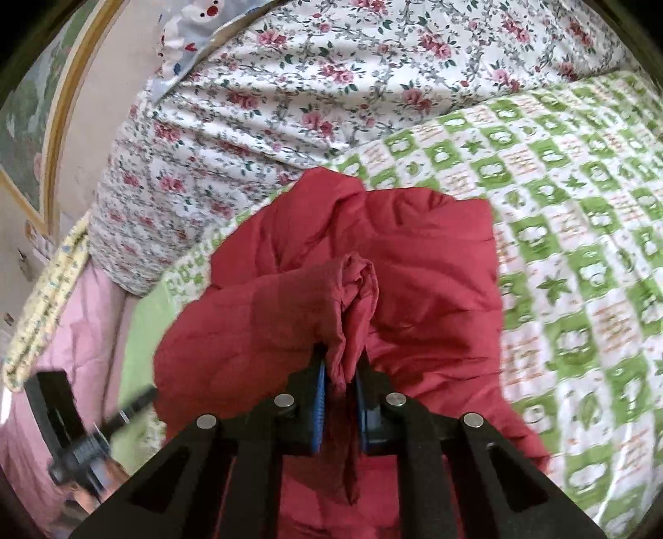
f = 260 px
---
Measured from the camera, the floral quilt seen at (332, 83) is 10 in away.
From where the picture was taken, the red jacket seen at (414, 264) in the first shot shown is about 6 in away.
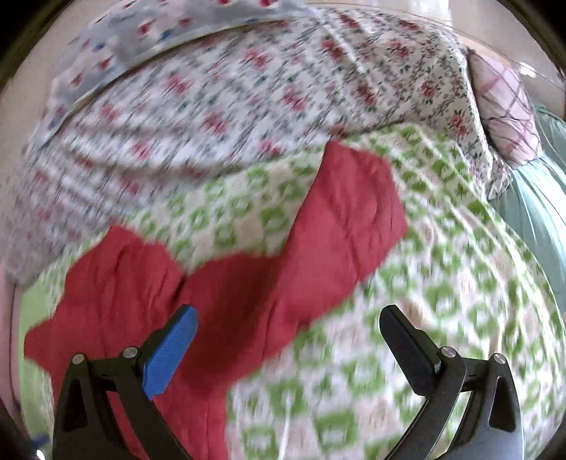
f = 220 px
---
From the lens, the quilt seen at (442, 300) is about 8 in away.
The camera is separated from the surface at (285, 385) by 7 in.
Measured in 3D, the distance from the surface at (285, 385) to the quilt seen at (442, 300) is 8 in.
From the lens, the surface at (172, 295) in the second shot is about 9 in away.
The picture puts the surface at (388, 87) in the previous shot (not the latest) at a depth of 10 in.
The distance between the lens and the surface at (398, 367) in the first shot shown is 6 in.
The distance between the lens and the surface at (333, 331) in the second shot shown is 8 in.
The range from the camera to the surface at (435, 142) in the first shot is 10 in.
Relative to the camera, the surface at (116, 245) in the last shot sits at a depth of 11 in.
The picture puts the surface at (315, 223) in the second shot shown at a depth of 8 in.
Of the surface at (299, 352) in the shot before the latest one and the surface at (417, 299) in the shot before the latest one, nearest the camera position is the surface at (299, 352) in the shot before the latest one.
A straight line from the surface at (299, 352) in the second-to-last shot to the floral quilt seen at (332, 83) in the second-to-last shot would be 13 in long.
